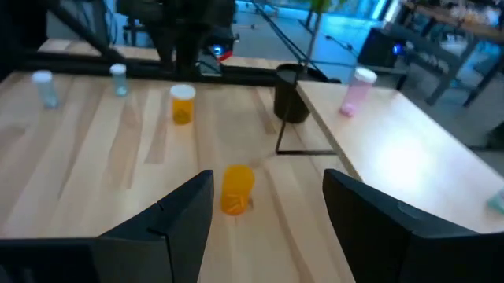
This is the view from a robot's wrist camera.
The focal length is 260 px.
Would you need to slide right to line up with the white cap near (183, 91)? No
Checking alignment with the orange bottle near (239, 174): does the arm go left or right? Left
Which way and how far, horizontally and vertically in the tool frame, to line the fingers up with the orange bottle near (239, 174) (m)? 0.026 m left, 0.109 m down
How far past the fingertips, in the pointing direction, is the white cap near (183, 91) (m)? 0.386 m
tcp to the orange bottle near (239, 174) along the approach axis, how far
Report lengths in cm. 21.1 cm
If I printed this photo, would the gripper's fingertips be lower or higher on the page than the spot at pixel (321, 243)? Higher
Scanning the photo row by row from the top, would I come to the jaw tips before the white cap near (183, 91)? No
